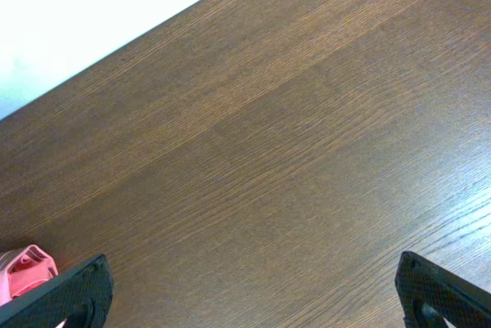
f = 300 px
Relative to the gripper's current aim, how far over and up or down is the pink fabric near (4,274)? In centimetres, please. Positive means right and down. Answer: -26.4, 16.6
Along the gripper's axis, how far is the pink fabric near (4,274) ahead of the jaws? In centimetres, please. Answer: 15.3
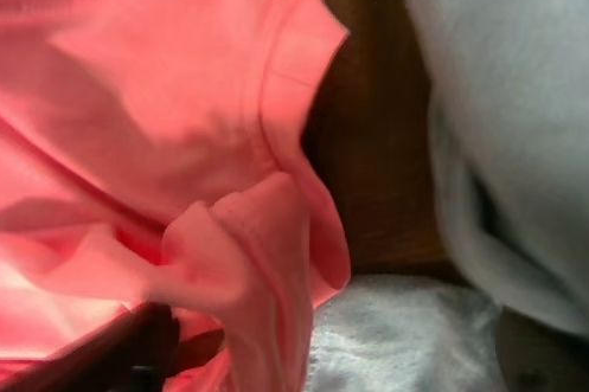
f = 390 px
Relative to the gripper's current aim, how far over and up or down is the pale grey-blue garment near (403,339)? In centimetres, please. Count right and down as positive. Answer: 2.2, 2.6
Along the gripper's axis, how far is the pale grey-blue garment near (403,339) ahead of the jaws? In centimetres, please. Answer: 1.8
